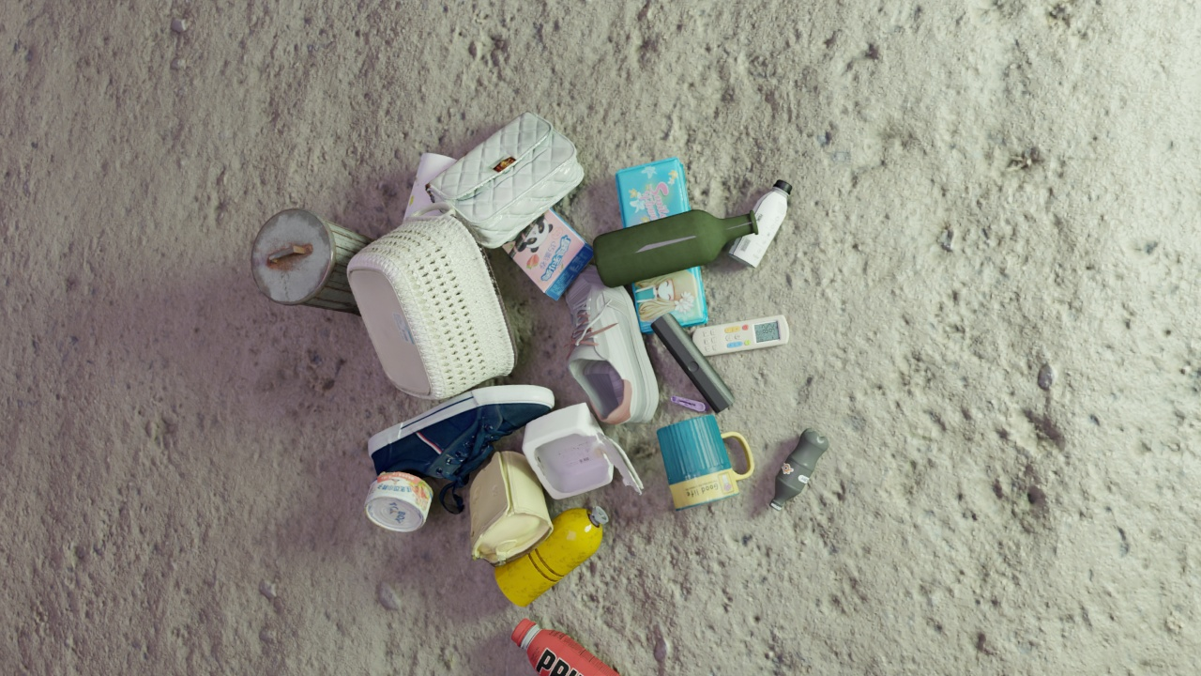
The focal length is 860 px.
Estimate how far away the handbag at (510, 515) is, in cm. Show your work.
Edges: (501, 451), (501, 564)
Real size ≈ 15.1 cm
Size in pixels = 564 − 451 = 113 px
Distance = focal length × real size / size in pixels = 860 × 15.1 / 113 = 114.9 cm
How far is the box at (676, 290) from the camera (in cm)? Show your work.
Edges: (655, 161), (683, 327)
Real size ≈ 22.7 cm
Size in pixels = √((683 − 655)² + (327 − 161)²) = 168 px
Distance = focal length × real size / size in pixels = 860 × 22.7 / 168 = 116.2 cm
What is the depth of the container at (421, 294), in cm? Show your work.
Edges: (401, 223), (466, 391)
Real size ≈ 23.8 cm
Size in pixels = √((466 − 401)² + (391 − 223)²) = 180 px
Distance = focal length × real size / size in pixels = 860 × 23.8 / 180 = 113.7 cm
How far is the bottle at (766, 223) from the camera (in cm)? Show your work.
Edges: (787, 182), (740, 262)
Real size ≈ 12.1 cm
Size in pixels = √((787 − 740)² + (262 − 182)²) = 93 px
Distance = focal length × real size / size in pixels = 860 × 12.1 / 93 = 111.9 cm
